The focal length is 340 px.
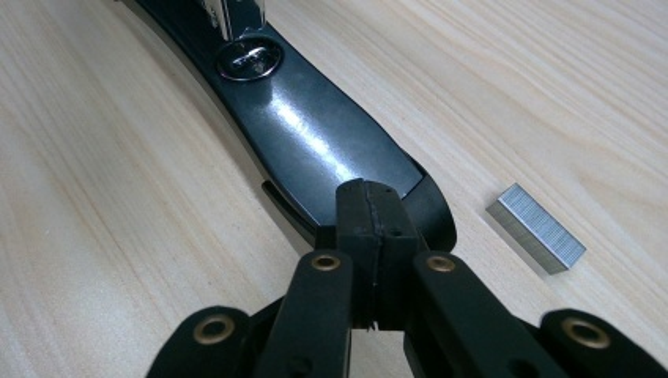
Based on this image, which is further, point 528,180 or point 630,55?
point 630,55

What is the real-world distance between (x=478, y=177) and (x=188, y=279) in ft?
0.393

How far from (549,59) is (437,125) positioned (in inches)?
3.25

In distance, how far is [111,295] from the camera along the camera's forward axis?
11.2 cm

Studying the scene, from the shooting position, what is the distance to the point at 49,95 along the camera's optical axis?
14.3cm

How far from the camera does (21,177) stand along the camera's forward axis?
0.127m

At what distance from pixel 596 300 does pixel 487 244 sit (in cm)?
4.3

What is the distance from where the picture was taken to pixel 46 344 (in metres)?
0.105

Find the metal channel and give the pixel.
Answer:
(232, 16)

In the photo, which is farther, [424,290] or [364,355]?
[364,355]

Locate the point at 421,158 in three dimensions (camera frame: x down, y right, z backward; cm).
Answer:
(-1.3, 3.7, -14.6)

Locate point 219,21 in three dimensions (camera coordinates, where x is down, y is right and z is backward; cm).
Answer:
(-5.9, -4.0, -12.0)

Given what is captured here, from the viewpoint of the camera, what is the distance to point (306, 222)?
11.6 cm

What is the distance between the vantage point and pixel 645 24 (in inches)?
7.88

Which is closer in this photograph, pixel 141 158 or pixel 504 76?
pixel 141 158

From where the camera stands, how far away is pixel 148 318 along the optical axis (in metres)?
0.110

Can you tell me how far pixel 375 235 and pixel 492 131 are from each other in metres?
0.108

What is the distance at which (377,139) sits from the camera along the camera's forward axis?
130 mm
